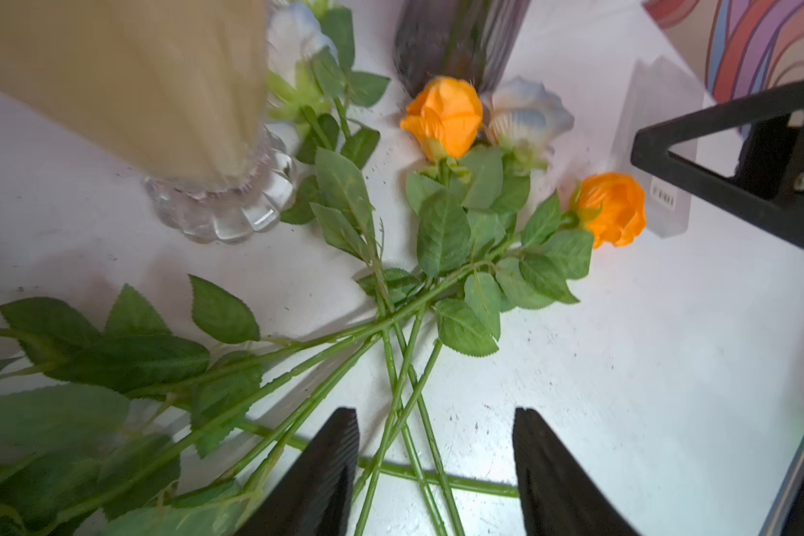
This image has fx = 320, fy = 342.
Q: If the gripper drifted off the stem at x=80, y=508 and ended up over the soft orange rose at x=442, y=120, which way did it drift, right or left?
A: right
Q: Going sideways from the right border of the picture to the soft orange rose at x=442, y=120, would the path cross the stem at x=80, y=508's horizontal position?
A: no
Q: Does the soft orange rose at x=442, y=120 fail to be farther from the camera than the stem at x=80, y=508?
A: no
